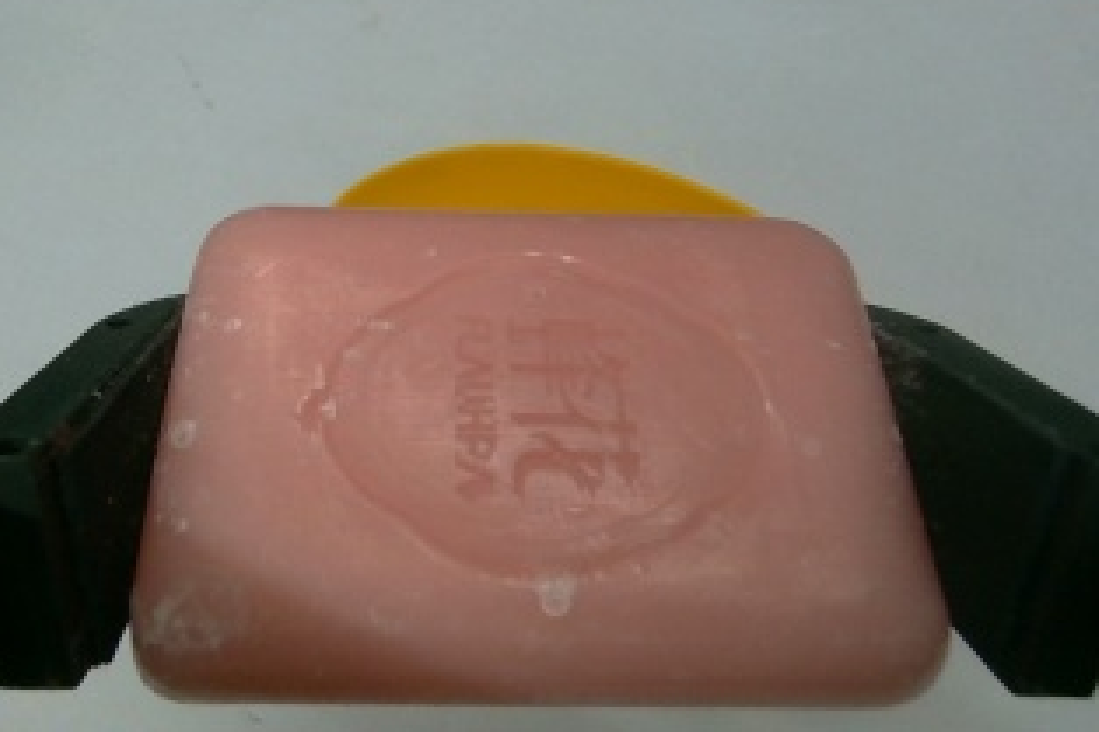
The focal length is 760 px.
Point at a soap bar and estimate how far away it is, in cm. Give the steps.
Pixel: (533, 488)
Endpoints: (157, 452), (903, 462)
Span in the image = √((903 − 157)² + (462 − 452)²) = 746 px
Real span ≈ 7.3 cm
Distance from the camera = focal length × real span / span in the image = 760 × 7.3 / 746 = 7.4 cm
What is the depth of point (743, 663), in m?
0.07
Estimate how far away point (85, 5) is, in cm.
33.8
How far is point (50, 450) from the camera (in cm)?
6.4
